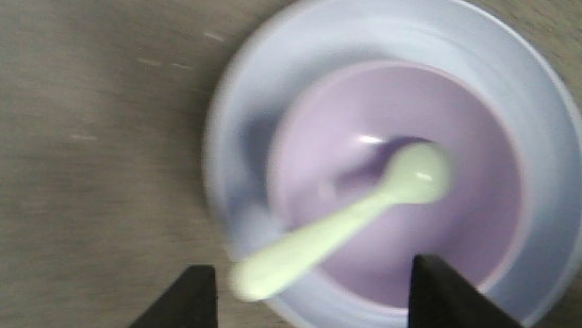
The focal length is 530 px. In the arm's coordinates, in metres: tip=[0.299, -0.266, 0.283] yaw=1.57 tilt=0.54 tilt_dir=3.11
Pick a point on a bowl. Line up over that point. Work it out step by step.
Bowl: at (462, 175)
Going straight down, the gripper lands at: (299, 264)
Gap right in the image ≈ 0.094 m
Gap up in the image ≈ 0.050 m
Image right, in the arm's axes = (cos(yaw), sin(yaw)) = (cos(1.57), sin(1.57)) = (0.001, 1.000)
Image up, in the arm's axes = (-sin(yaw), cos(yaw)) = (-1.000, 0.001)
Move = gap right * image right + gap up * image up = 0.094 * (0.001, 1.000) + 0.050 * (-1.000, 0.001) = (-0.050, 0.094) m
Target = tip + move = (0.299, -0.266) + (-0.050, 0.094) = (0.249, -0.172) m
Length of the move = sqrt((-0.050)^2 + 0.094^2) = 0.106 m
Already lined up (within 0.02 m)? 0.106 >= 0.02, so no
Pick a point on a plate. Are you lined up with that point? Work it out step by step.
Plate: at (556, 123)
Going straight down, the gripper lands at: (299, 264)
Gap right in the image ≈ 0.150 m
Gap up in the image ≈ 0.081 m
Image right, in the arm's axes = (cos(yaw), sin(yaw)) = (cos(1.57), sin(1.57)) = (0.001, 1.000)
Image up, in the arm's axes = (-sin(yaw), cos(yaw)) = (-1.000, 0.001)
Move = gap right * image right + gap up * image up = 0.150 * (0.001, 1.000) + 0.081 * (-1.000, 0.001) = (-0.081, 0.150) m
Target = tip + move = (0.299, -0.266) + (-0.081, 0.150) = (0.218, -0.116) m
Length of the move = sqrt((-0.081)^2 + 0.150^2) = 0.170 m
Lined up (within 0.02 m)? 0.170 >= 0.02, so no
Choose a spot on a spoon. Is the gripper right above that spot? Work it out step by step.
Spoon: at (343, 224)
Going straight down, the gripper lands at: (299, 264)
Gap right in the image ≈ 0.022 m
Gap up in the image ≈ 0.019 m
Image right, in the arm's axes = (cos(yaw), sin(yaw)) = (cos(1.57), sin(1.57)) = (0.001, 1.000)
Image up, in the arm's axes = (-sin(yaw), cos(yaw)) = (-1.000, 0.001)
Move = gap right * image right + gap up * image up = 0.022 * (0.001, 1.000) + 0.019 * (-1.000, 0.001) = (-0.019, 0.022) m
Target = tip + move = (0.299, -0.266) + (-0.019, 0.022) = (0.280, -0.244) m
Length of the move = sqrt((-0.019)^2 + 0.022^2) = 0.029 m
Lined up (within 0.02 m)? 0.029 >= 0.02, so no
